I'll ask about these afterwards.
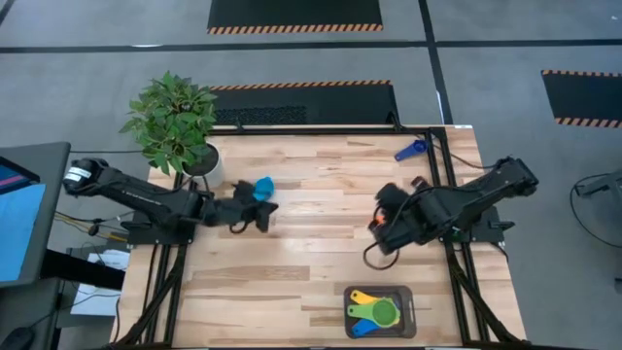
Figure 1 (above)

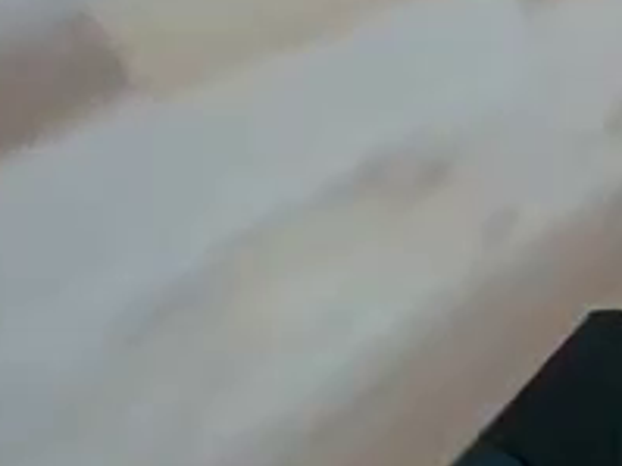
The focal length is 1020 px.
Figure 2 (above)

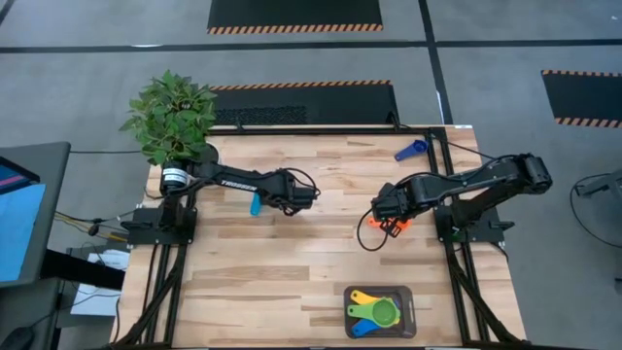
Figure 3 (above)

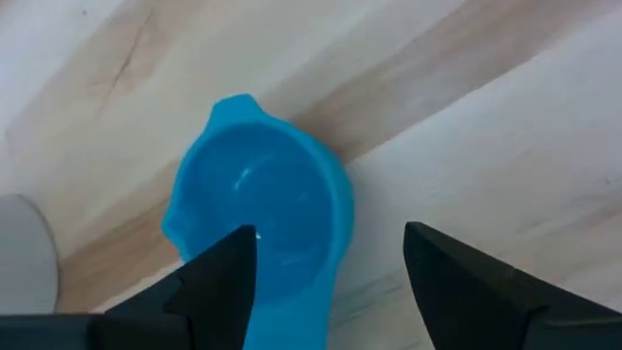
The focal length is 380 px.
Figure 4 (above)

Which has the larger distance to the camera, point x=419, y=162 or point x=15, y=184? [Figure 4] Point x=15, y=184.
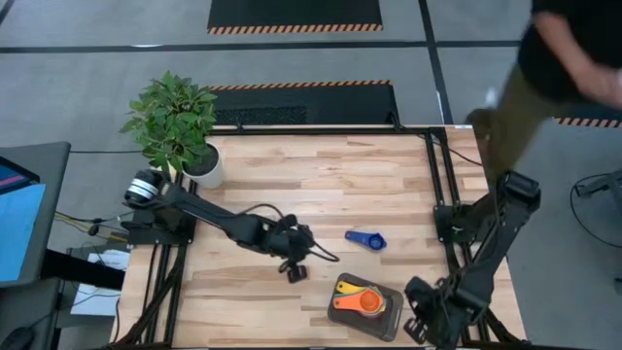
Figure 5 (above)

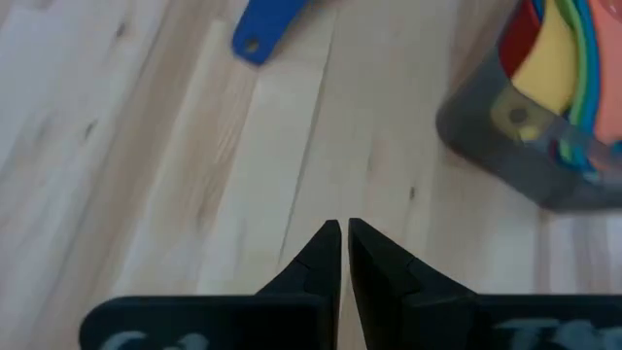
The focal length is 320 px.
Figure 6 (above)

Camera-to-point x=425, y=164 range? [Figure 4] 13.7 cm.
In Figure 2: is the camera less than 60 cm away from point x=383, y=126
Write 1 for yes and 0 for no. 1
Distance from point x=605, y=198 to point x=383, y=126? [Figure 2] 8.2 cm.
